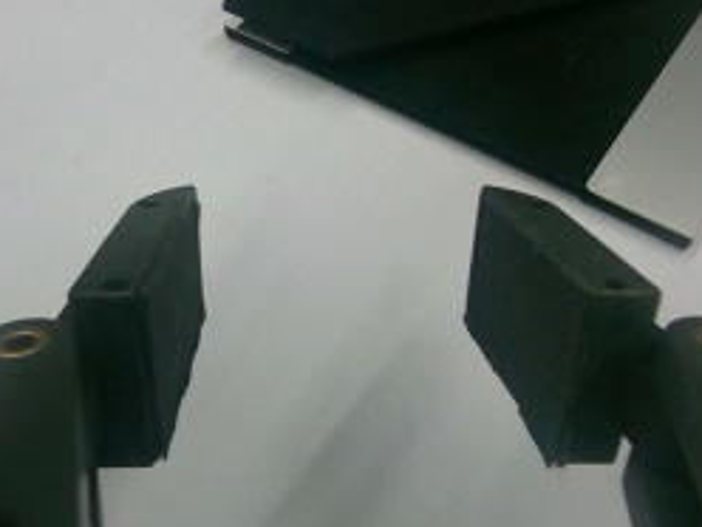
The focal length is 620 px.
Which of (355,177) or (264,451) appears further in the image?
(355,177)

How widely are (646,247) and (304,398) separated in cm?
9.7

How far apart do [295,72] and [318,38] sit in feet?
0.058

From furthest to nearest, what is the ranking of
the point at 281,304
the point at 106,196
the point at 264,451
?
the point at 106,196, the point at 281,304, the point at 264,451

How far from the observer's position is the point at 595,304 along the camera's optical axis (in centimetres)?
8.0

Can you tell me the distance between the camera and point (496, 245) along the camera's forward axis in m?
0.103

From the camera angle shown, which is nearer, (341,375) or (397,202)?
(341,375)

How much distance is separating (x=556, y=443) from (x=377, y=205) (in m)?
0.099

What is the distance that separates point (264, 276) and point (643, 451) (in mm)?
106

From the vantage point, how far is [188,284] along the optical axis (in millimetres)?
98

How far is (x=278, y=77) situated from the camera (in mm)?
205

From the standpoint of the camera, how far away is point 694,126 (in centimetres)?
18.5

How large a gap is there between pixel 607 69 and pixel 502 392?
0.111 metres

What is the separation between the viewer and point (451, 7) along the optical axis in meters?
0.198

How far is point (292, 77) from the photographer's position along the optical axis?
205 mm

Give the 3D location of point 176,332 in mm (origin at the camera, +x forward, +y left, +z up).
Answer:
(90, 26, -10)

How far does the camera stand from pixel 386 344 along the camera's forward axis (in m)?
0.153

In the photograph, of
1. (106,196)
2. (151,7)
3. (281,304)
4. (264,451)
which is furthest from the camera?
(151,7)

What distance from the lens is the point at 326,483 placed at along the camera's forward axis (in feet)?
0.445

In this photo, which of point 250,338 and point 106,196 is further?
point 106,196

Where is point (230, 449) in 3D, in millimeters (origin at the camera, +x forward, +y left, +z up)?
(140, 28, -43)

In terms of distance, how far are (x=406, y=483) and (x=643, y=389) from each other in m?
0.068

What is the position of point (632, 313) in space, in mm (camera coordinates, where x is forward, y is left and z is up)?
(80, -35, -6)
